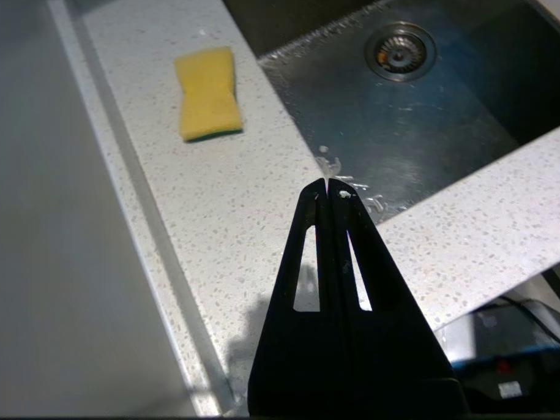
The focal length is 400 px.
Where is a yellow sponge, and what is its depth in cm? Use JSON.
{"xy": [207, 93], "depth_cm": 39.6}
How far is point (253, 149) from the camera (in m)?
0.39
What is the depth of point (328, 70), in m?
0.62
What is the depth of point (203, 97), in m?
0.40
